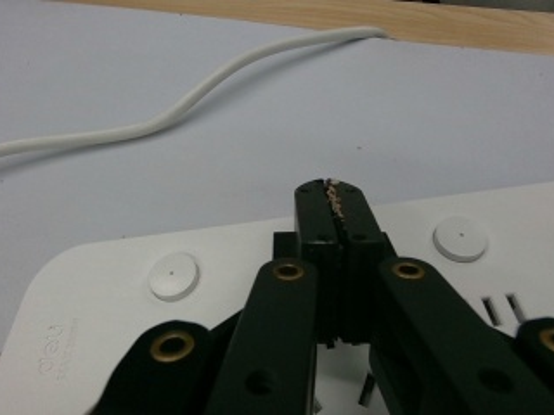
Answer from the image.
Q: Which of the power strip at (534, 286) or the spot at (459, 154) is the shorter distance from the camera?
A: the power strip at (534, 286)
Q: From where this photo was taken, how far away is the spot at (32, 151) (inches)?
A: 8 in
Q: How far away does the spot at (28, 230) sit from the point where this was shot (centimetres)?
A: 17 cm
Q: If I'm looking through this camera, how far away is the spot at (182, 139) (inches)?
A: 8 in
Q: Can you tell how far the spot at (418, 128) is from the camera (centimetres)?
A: 19 cm
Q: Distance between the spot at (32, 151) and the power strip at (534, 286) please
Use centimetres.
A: 24 cm
